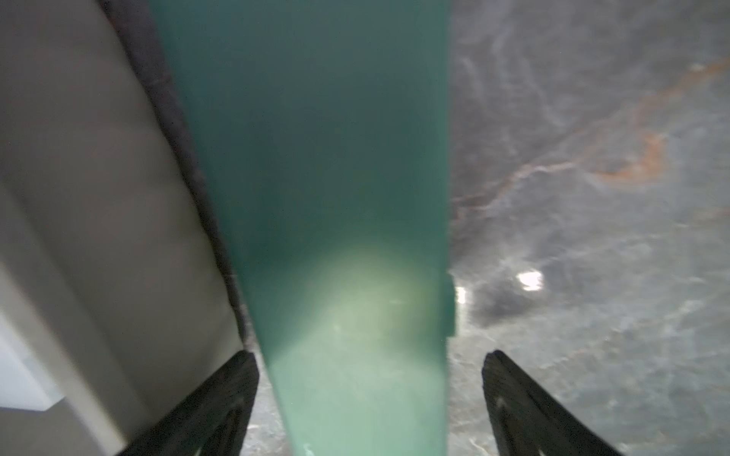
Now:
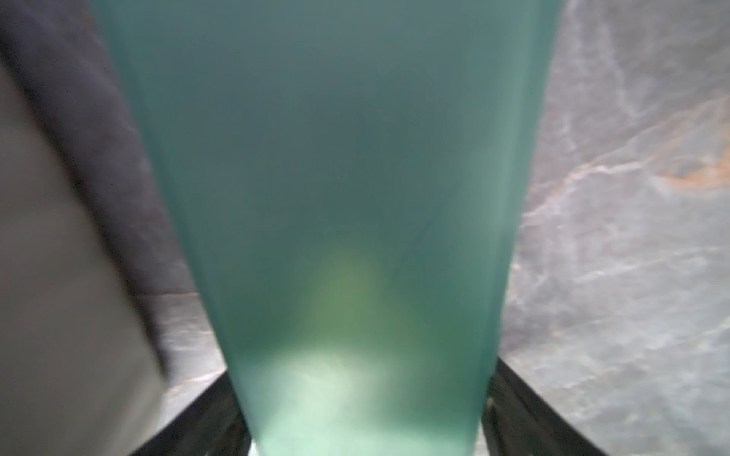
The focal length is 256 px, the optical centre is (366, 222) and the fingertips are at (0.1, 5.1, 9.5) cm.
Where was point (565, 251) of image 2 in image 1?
[520, 239]
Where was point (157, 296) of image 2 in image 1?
[235, 275]
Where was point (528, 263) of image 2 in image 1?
[490, 249]
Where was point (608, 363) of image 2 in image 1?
[577, 345]
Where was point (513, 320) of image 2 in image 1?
[485, 301]
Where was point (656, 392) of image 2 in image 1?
[630, 376]
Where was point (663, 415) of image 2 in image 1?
[642, 402]
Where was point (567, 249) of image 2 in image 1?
[522, 237]
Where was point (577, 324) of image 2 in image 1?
[542, 306]
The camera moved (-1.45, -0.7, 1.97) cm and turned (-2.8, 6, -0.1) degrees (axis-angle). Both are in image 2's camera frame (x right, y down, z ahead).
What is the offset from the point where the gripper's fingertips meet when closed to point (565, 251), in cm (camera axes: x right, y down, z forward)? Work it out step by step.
Same point in image 1: (520, 239)
Lens distortion: small
Corrected for the turn = (520, 239) rotated by (2.8, -6, 0.1) degrees = (485, 226)
Shift in x = 485 - 565 = -80 px
Pixels from centre = 485 - 366 = 119 px
Depth = (focal length · move right - pixels from centre · move ahead) / shift = (256 · (-1.45) - 119 · 1.97) / (-80) = (-371.2 - 234.43) / (-80) = -605.63 / (-80) = 7.6 cm
Right of the camera = (x - centre x) · depth / focal length = (565 - 366) · 7.6 / 256 = 5.9 cm
Down from the camera = (y - centre y) · depth / focal length = (251 - 222) · 7.6 / 256 = 0.9 cm
Offset = (right, down, depth) - fingertips = (5.9, 0.9, 7.6) - (0.1, 5.1, 9.5) = (5.8, -4.2, -1.9) cm
Would the fingertips close on that exact spot? no
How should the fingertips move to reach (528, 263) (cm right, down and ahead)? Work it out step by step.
Same point in image 1: (490, 249)
Lens distortion: small
Corrected for the turn = (490, 249) rotated by (2.8, -6, 0.1) degrees = (458, 236)
Shift in x = 458 - 528 = -70 px
Pixels from centre = 458 - 366 = 92 px
Depth = (focal length · move right - pixels from centre · move ahead) / shift = (256 · (-1.45) - 92 · 1.97) / (-70) = (-371.2 - 181.24) / (-70) = -552.44 / (-70) = 7.9 cm
Right of the camera = (x - centre x) · depth / focal length = (528 - 366) · 7.9 / 256 = 5.0 cm
Down from the camera = (y - centre y) · depth / focal length = (263 - 222) · 7.9 / 256 = 1.3 cm
Offset = (right, down, depth) - fingertips = (5.0, 1.3, 7.9) - (0.1, 5.1, 9.5) = (4.9, -3.8, -1.6) cm
Would the fingertips close on that exact spot? no
